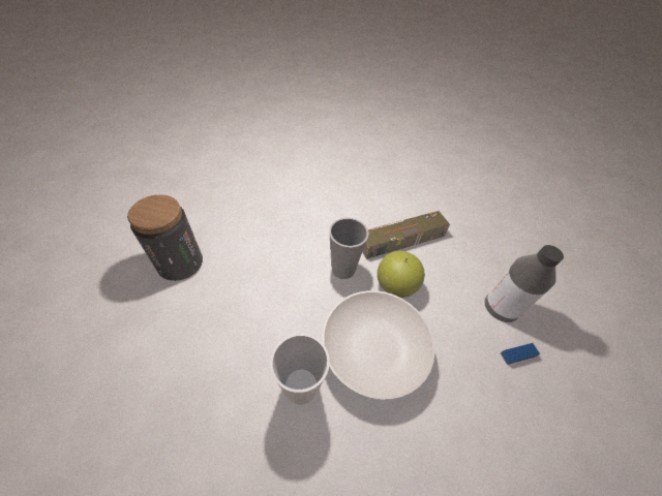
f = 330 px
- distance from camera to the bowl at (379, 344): 53.3 centimetres
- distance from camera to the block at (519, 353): 52.7 centimetres
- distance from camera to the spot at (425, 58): 126.6 centimetres
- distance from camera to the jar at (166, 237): 50.0 centimetres
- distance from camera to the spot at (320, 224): 69.5 centimetres
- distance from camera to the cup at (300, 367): 49.6 centimetres
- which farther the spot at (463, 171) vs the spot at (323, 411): The spot at (463, 171)
